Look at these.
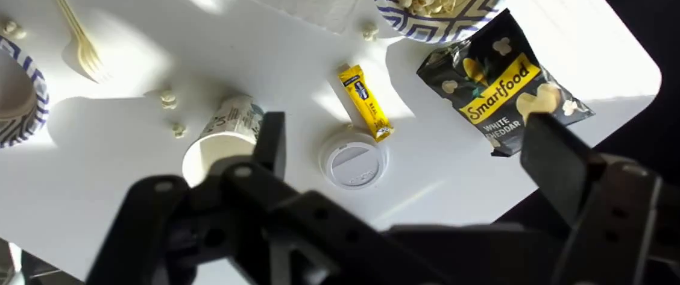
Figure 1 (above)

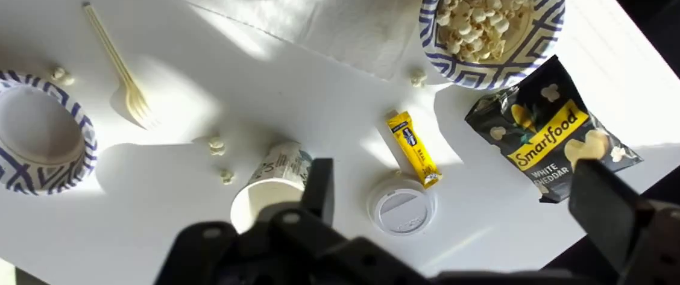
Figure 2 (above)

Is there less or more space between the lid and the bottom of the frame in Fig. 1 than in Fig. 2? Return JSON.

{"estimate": "more"}

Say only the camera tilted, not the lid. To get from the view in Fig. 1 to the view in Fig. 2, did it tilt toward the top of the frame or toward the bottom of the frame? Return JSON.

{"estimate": "toward the top of the frame"}

